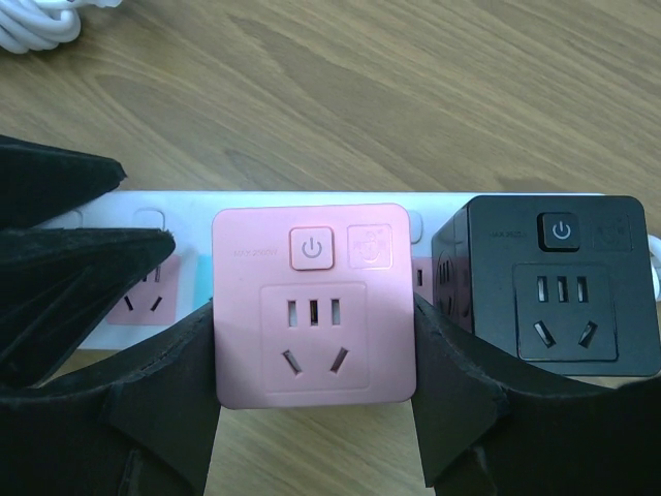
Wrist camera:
- Tell me how far into the scene the spot at pixel <33, 285> sits, measured from the camera.
- 13.6 cm
- how far away is the spot at pixel <33, 285> from the spot at pixel <300, 366>
- 9.6 cm
- Give me the range from the camera to the spot at pixel <591, 50>.
- 24.0 cm
- What's the range from the camera to the spot at pixel <18, 226>?
- 18.3 cm
- closer one? the spot at pixel <491, 284> / the spot at pixel <366, 427>
- the spot at pixel <491, 284>
- Along the viewing direction, how far away is the spot at pixel <300, 366>?
- 11.5 cm
